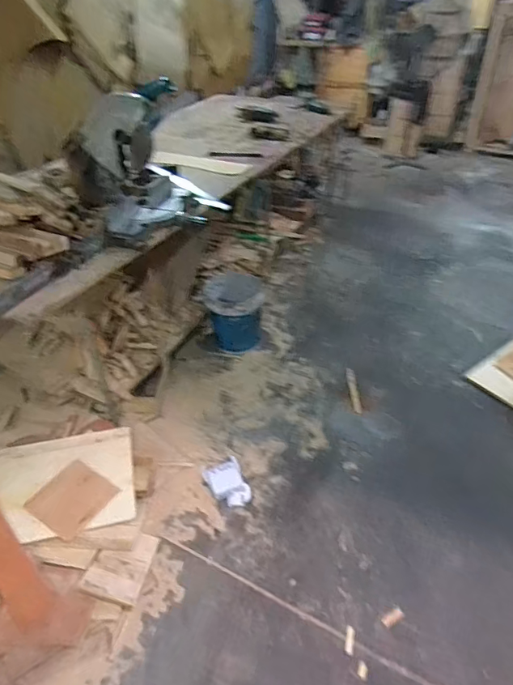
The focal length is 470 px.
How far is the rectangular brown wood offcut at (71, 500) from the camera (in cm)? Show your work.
Edges: (97, 472), (44, 525)
Actual size ~ 26.4 cm
Apparent size = sqrt((97 - 44)**2 + (525 - 472)**2) = 75 px
Depth = focal length * actual size / apparent size = 470 * 26.4 / 75 = 165.4 cm
